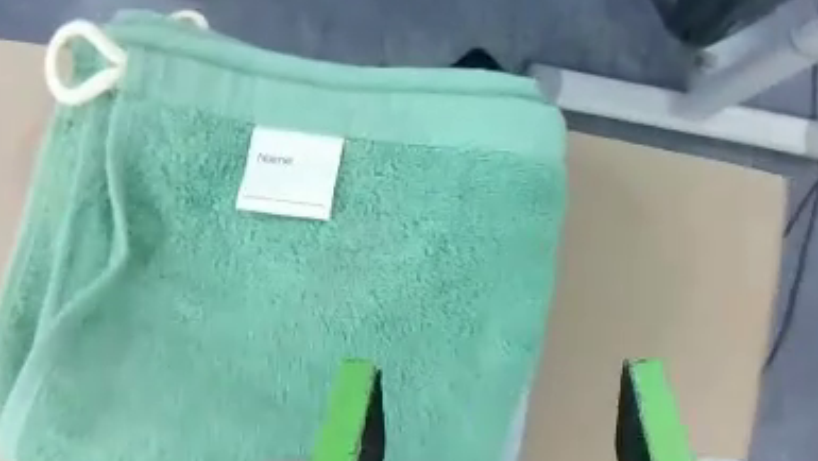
Query: Is the white label too wide for the jaws at an opening of 0.7 inches? Return a boolean.
Result: True
Query: The green towel at (171, 330) is fixed in place; which horizontal direction should the white label be shifted to reach it?
Result: Left
Query: Toward the white label, does the green towel at (171, 330) need to move up or down in the image?
Result: Up
